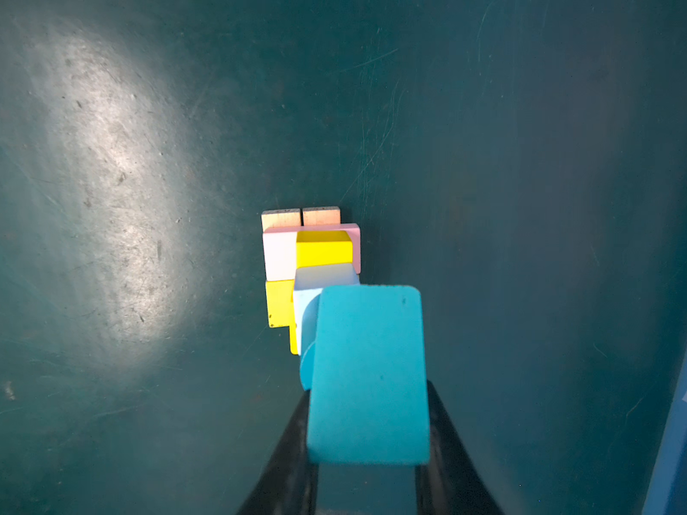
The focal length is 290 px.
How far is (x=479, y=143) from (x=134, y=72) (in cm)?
22.9

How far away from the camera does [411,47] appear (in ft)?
0.596

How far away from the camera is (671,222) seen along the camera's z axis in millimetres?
247

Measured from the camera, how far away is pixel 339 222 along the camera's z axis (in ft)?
0.645

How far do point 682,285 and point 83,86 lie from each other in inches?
19.93

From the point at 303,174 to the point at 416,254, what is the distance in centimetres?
10.3

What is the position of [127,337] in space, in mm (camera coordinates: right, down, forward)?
(-151, 52, 215)

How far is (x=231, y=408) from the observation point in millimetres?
242

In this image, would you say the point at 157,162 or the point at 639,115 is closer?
the point at 157,162

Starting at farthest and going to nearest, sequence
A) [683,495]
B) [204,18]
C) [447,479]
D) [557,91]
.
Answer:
1. [683,495]
2. [557,91]
3. [204,18]
4. [447,479]

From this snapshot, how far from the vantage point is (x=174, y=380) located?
0.751ft

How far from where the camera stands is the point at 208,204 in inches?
7.69

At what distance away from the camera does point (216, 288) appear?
213 mm

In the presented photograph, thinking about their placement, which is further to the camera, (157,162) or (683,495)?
(683,495)

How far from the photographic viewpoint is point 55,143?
0.576ft

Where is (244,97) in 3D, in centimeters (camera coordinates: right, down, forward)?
(-6.2, -9.5, 17.9)

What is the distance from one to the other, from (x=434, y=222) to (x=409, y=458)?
17.6 centimetres

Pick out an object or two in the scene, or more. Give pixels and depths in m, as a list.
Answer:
- teal house-shaped block [366, 357]: 0.071 m
